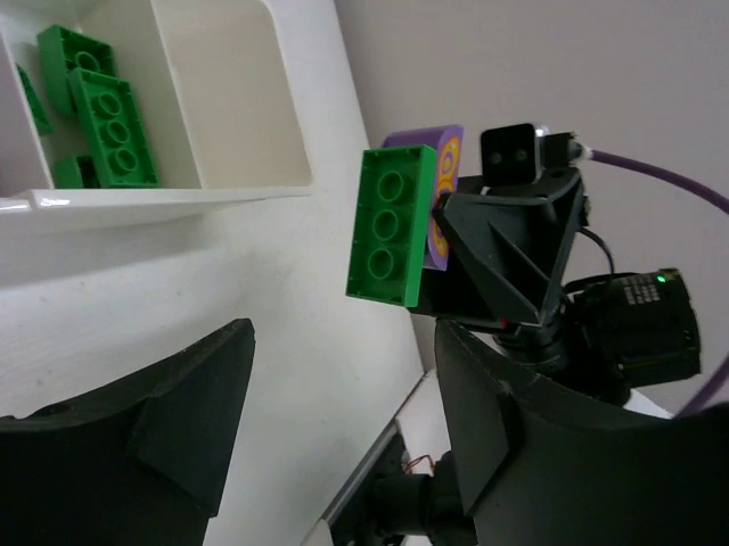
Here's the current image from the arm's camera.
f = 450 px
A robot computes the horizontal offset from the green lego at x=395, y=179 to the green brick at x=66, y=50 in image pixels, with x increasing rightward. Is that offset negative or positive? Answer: Negative
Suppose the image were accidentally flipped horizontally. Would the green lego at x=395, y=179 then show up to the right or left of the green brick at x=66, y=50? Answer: Left
